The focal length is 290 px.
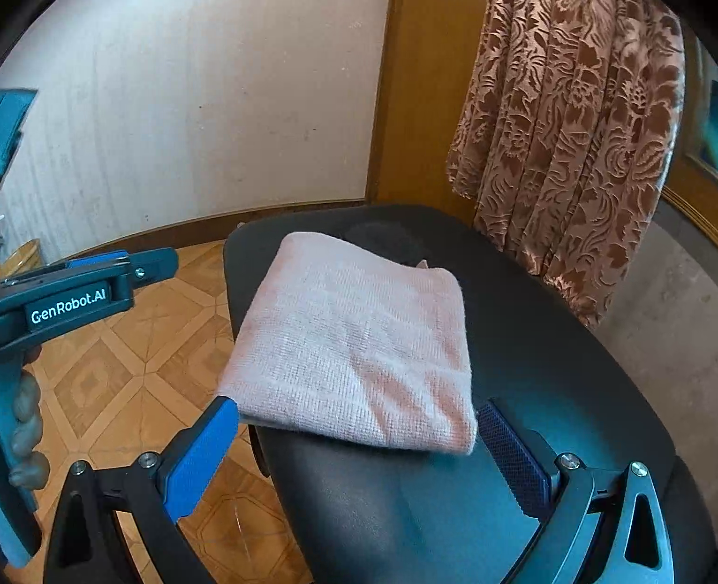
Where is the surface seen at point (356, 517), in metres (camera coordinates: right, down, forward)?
(-0.002, 0.206, 0.210)

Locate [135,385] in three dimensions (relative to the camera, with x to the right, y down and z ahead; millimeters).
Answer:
(-818, 322, 787)

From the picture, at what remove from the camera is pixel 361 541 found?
0.19 meters

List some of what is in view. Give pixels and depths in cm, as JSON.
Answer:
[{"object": "towel", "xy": [353, 345], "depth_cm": 30.9}, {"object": "chair", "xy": [569, 341], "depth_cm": 40.5}]

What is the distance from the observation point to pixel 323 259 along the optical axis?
0.39 m

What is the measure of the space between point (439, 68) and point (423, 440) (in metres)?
1.19

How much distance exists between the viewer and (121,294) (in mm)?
127

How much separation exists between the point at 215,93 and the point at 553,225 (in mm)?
1444

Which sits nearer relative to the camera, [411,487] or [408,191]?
[411,487]

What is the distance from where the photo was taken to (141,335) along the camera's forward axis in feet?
3.15

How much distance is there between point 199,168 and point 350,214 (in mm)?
1094

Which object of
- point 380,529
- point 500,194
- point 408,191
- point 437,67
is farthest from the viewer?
point 408,191

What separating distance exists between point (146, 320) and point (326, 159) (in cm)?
123.8

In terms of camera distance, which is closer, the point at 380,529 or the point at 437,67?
the point at 380,529

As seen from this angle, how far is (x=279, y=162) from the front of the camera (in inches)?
55.92

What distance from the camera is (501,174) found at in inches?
20.16

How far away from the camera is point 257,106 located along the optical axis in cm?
115.6

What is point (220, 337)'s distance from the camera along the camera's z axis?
1012mm
